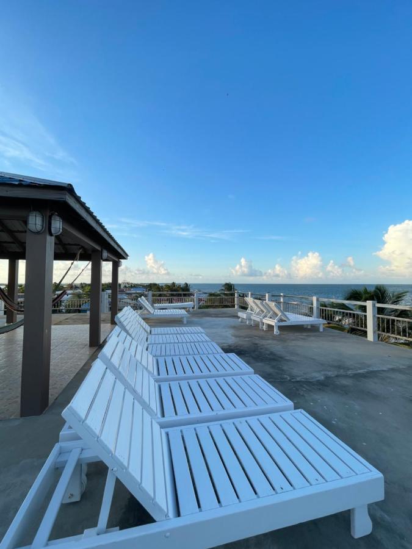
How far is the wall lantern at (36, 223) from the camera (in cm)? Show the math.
Opposite edges: (35, 211), (35, 233)
True span ≈ 24.9 cm
Span in the image = 233 - 211 = 22 px
Focal length ≈ 240 px
Distance from the camera = focal length × true span / span in the image = 240 × 24.9 / 22 = 271.6 cm
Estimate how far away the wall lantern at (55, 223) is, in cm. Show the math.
Opposite edges: (55, 213), (55, 236)
True span ≈ 27.1 cm
Span in the image = 236 - 213 = 23 px
Distance from the camera = focal length × true span / span in the image = 240 × 27.1 / 23 = 282.8 cm
